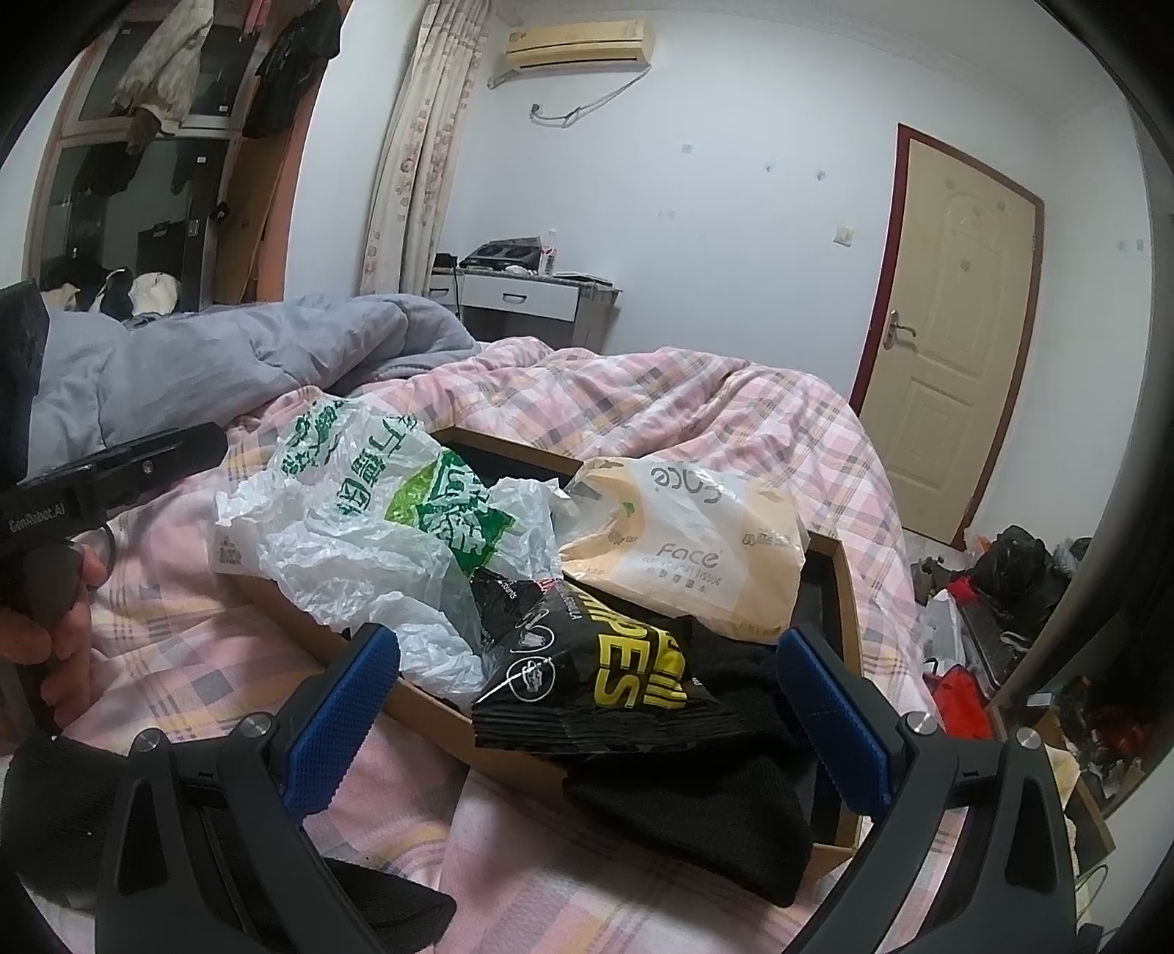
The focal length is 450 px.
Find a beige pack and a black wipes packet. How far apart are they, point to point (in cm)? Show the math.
Beige pack: at (698, 551), depth ≈ 23.0 cm
Black wipes packet: at (595, 690), depth ≈ 10.4 cm
Difference across the image ≈ 6.0 cm
Depth difference = 23.0 − 10.4 = 12.6 cm
Total distance = √(difference across the image² + depth difference²) = √(6.0² + 12.6²) = 14.0 cm
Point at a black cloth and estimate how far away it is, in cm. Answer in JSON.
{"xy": [705, 815], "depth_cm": 9.3}
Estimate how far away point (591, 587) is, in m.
0.238
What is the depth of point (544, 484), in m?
0.259
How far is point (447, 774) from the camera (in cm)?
14.5
